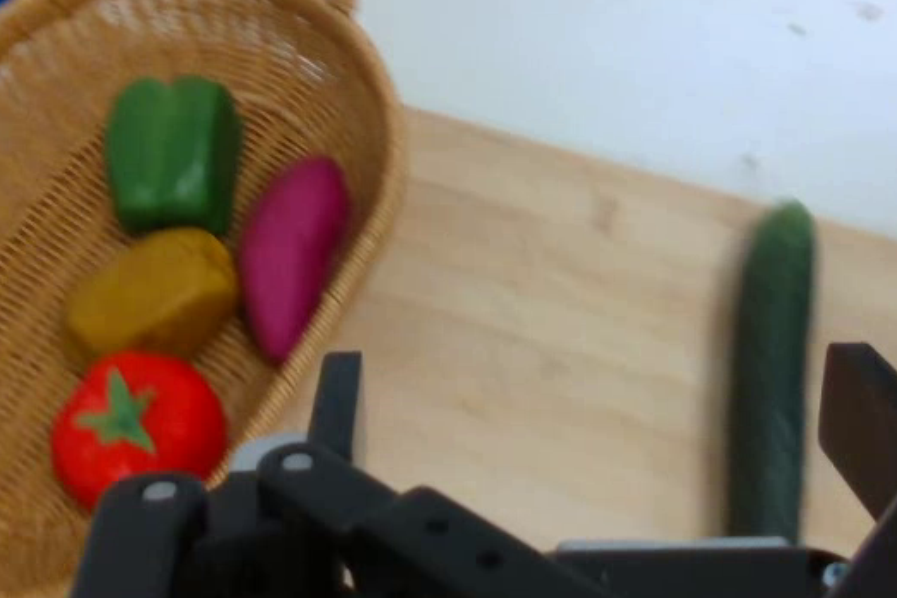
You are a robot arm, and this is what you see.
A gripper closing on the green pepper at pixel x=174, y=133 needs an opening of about 69 millimetres.
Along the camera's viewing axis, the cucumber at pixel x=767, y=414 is 492 millimetres out.
